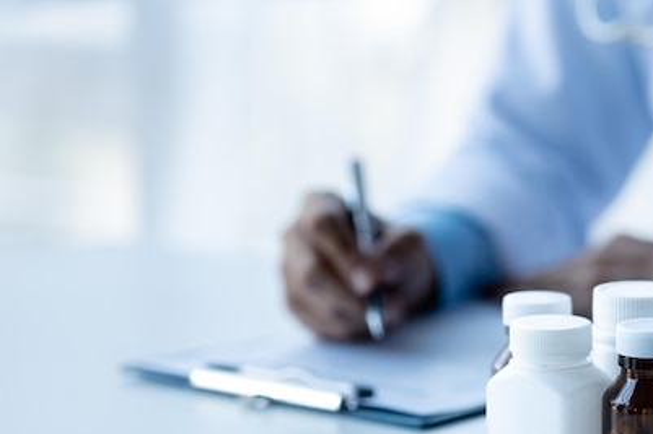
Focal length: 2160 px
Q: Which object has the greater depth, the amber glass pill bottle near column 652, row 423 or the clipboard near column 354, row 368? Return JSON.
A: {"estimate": "clipboard"}
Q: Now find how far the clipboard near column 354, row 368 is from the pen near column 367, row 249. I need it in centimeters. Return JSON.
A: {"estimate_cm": 14.8}
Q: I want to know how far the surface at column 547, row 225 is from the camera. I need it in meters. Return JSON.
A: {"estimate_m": 1.645}
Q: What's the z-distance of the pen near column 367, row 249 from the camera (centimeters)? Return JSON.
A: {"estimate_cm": 141.6}
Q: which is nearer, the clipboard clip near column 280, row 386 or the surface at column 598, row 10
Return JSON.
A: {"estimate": "clipboard clip near column 280, row 386"}
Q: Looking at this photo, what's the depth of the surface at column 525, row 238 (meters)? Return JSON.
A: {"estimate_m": 1.609}
